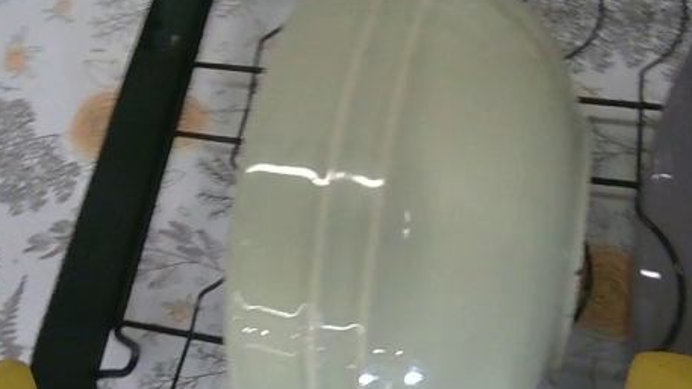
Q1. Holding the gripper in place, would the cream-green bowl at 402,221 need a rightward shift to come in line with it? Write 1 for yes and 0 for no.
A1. 0

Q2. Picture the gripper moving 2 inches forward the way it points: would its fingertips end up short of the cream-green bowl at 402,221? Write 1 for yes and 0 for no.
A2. 0

